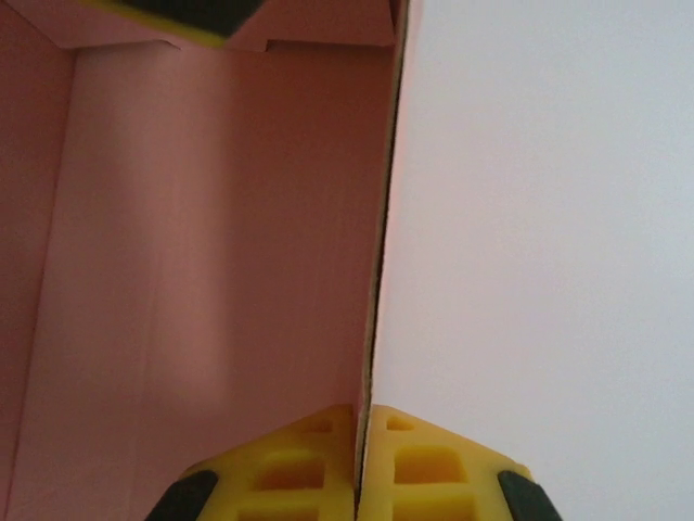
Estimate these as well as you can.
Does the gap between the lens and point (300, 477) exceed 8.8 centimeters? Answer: No
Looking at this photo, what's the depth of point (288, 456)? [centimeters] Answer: 7.0
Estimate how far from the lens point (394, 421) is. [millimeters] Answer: 82
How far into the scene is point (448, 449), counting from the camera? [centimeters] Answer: 7.0
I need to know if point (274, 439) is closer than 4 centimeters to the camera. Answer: No
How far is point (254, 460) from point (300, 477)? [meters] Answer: 0.008
